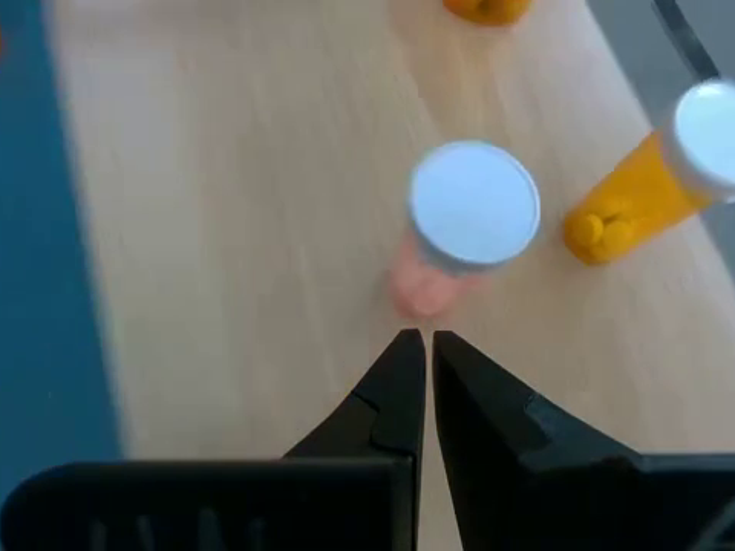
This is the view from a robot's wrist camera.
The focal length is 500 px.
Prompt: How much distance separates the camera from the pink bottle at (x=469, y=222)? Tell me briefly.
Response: Its depth is about 3.7 inches.

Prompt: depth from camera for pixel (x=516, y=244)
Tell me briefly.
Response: 3.7 inches from the camera.

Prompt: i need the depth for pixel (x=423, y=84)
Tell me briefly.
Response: Looks like 7.0 inches.

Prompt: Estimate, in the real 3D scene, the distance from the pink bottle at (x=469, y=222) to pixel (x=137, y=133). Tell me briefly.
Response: Somewhere around 4.8 inches.

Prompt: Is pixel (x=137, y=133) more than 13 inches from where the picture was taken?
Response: nope

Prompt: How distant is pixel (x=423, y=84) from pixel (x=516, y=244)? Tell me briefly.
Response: Around 4.1 inches, point to point.

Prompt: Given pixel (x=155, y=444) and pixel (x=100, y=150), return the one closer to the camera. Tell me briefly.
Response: Going with pixel (x=155, y=444).

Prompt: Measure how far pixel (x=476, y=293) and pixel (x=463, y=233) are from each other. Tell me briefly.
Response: 2.6 inches

